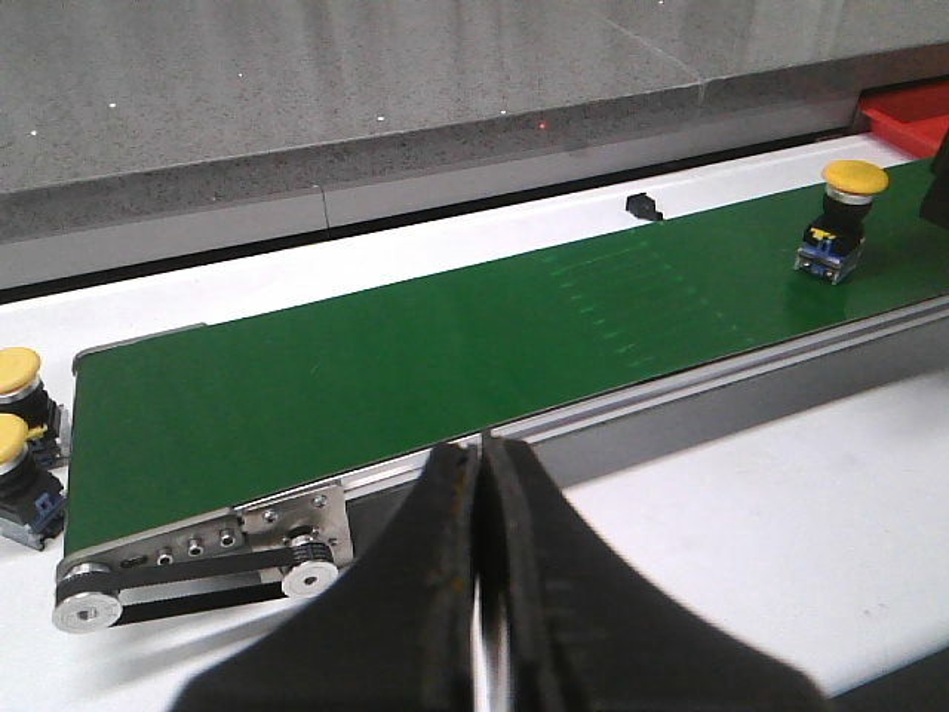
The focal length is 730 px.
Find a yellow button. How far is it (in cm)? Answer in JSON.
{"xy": [851, 177], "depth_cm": 46.5}
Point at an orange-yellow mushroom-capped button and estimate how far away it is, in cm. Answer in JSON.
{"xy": [15, 429], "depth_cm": 39.6}
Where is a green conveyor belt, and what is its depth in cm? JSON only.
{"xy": [205, 419], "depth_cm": 40.3}
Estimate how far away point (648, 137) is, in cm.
72.9
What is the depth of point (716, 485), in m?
0.448
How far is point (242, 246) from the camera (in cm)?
66.2
